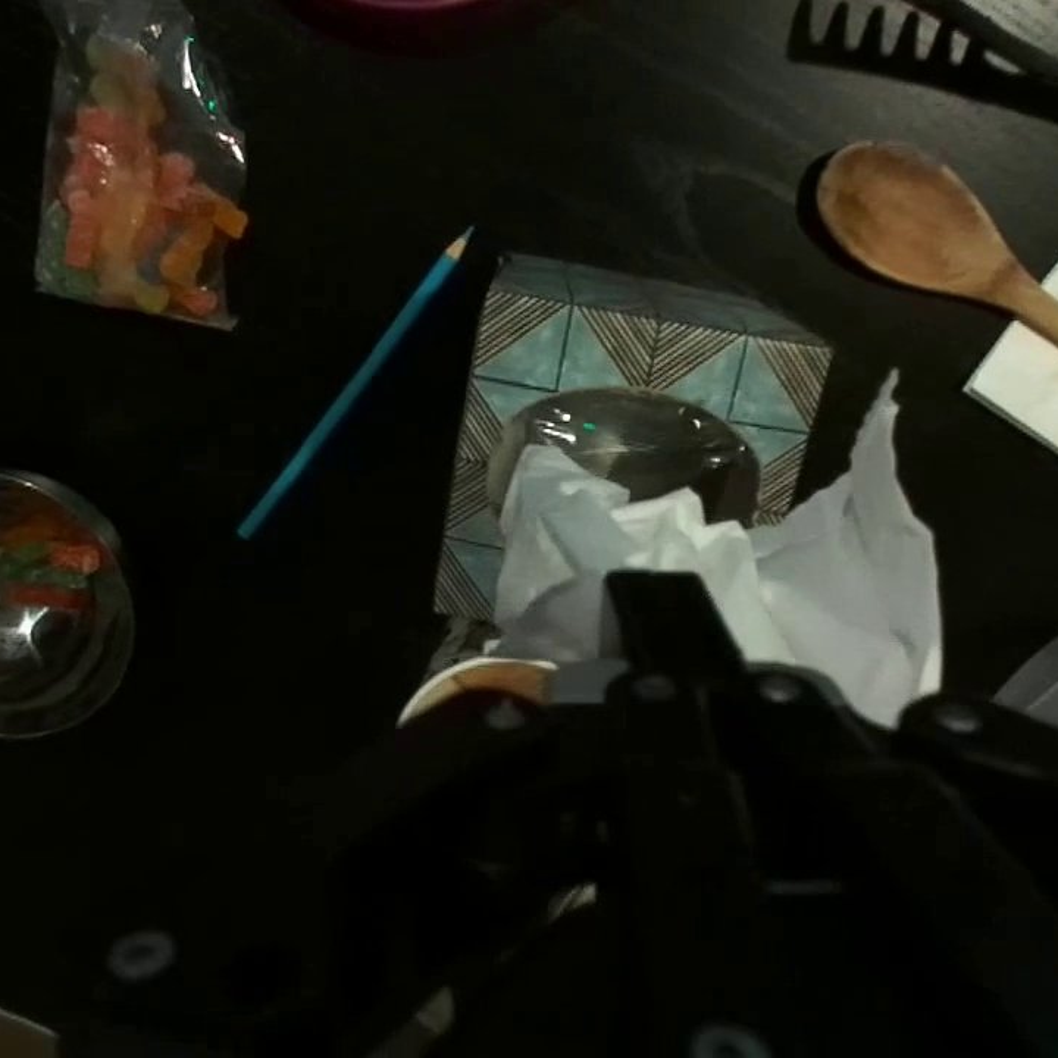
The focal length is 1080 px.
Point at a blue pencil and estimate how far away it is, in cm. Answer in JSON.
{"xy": [451, 254], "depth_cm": 45.4}
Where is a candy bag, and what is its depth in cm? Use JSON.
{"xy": [144, 152], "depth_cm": 42.7}
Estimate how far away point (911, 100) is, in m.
0.428
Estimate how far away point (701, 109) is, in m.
0.434
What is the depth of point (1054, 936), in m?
0.079
